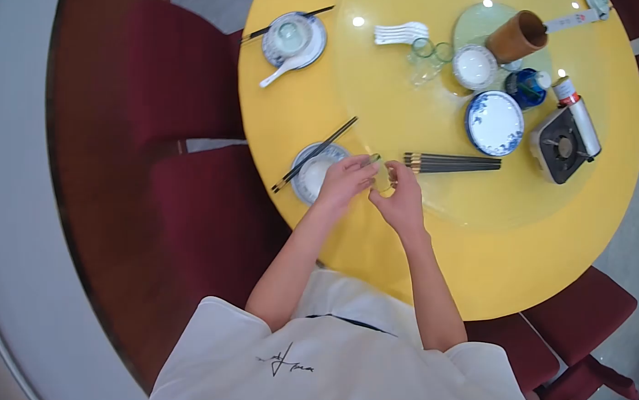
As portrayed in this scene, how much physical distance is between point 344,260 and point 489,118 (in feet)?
1.676

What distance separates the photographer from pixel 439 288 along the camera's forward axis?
0.428 m

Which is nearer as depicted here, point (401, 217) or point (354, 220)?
point (401, 217)

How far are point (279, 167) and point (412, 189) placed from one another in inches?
13.03

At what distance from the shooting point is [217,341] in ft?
1.006

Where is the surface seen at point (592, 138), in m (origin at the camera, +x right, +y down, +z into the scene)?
(0.726, -0.148, 0.478)

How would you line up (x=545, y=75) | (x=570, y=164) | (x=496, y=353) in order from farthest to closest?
(x=570, y=164) > (x=545, y=75) > (x=496, y=353)

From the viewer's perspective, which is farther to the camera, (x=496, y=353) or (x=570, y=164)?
(x=570, y=164)

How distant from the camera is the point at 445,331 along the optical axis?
40.0cm

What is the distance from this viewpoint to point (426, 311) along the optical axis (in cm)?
42.9

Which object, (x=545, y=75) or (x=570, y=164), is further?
(x=570, y=164)

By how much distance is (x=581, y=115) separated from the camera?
0.473m

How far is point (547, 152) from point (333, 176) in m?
0.531

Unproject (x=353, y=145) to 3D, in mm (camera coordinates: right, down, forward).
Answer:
(79, -126, 650)

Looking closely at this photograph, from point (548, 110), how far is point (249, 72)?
83.6cm

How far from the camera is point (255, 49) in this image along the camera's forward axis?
0.642 m

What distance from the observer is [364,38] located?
2.005ft

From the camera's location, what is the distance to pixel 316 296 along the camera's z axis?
565 mm

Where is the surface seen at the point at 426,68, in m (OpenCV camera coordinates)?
(0.245, -0.306, 0.576)

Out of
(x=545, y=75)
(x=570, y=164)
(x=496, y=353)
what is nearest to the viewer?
(x=496, y=353)

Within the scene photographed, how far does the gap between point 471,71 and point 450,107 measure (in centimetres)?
10.9

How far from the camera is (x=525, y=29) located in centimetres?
40.8

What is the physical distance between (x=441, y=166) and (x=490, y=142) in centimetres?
14.0
